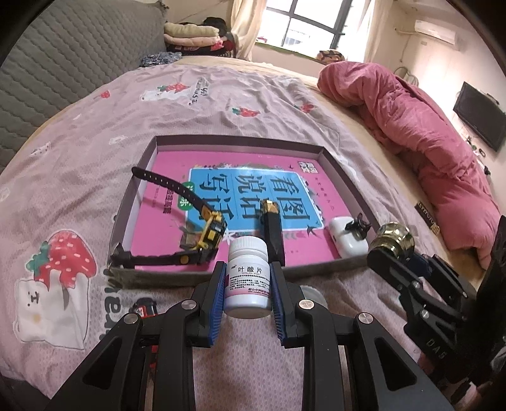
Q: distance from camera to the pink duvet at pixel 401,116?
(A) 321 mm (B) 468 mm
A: (B) 468 mm
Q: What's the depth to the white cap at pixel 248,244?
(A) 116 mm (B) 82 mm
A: (A) 116 mm
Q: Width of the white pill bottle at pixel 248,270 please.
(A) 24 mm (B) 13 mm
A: (A) 24 mm
